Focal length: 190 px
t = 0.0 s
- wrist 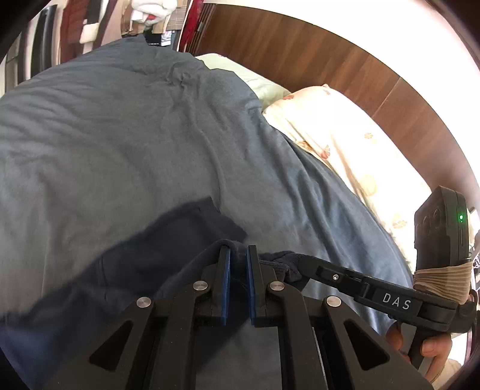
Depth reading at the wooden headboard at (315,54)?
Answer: Approx. 54.0 centimetres
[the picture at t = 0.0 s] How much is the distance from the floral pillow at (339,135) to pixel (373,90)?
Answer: Approx. 37.4 centimetres
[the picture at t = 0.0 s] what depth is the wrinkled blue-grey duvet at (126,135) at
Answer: Approx. 29.4 centimetres
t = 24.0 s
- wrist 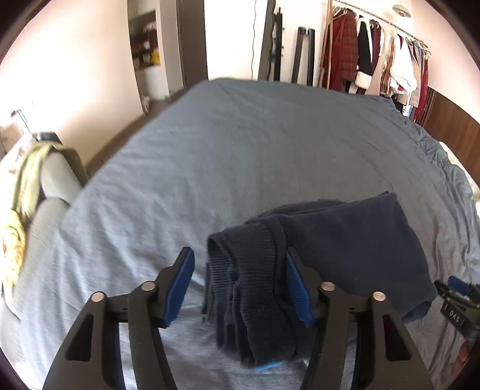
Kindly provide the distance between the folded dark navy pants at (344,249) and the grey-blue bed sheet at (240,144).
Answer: Approx. 41.4 centimetres
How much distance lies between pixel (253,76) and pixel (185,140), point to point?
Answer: Approx. 130.6 centimetres
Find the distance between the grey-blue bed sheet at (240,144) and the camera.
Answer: Approx. 48.1 centimetres
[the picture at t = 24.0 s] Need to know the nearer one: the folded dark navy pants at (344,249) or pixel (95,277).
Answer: The folded dark navy pants at (344,249)
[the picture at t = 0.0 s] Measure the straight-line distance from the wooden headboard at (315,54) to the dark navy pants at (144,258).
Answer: Approx. 89.3 centimetres
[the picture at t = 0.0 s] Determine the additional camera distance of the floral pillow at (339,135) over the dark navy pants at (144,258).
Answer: Approx. 21.2 centimetres
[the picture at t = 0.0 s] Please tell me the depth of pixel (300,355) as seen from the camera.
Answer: Approx. 3.9 centimetres
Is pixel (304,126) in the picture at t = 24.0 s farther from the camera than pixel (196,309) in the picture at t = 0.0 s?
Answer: Yes
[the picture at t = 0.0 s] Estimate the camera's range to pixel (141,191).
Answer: Approx. 24.6 centimetres
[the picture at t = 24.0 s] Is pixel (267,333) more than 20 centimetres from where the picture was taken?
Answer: No
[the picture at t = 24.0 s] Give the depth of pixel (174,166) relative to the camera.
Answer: Approx. 41.9 centimetres
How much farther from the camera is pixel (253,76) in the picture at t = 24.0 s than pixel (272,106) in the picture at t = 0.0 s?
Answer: 90.1 centimetres
